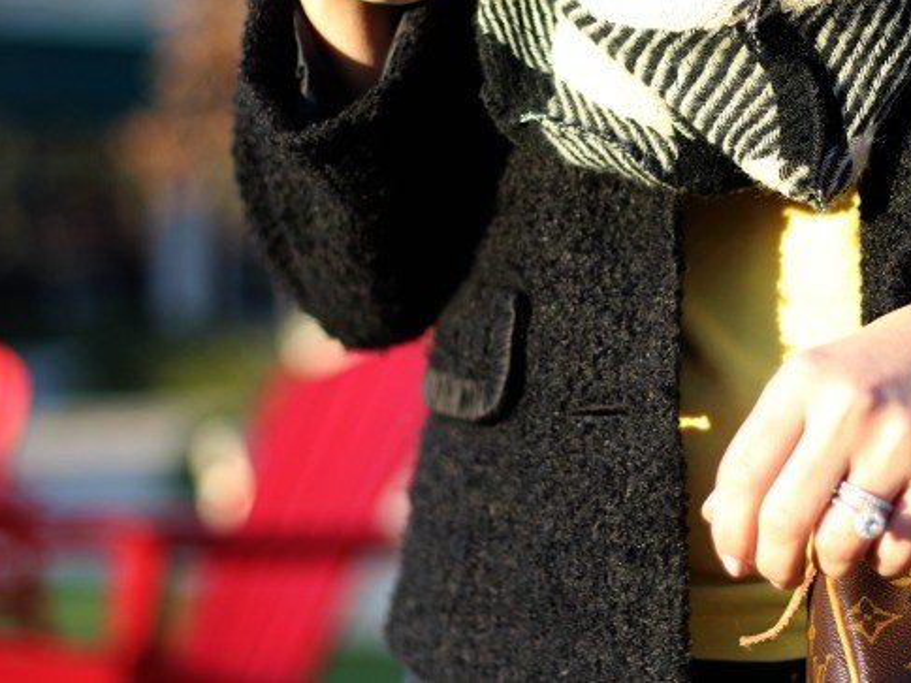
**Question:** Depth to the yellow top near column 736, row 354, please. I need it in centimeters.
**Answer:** I'd estimate 95.6 cm.

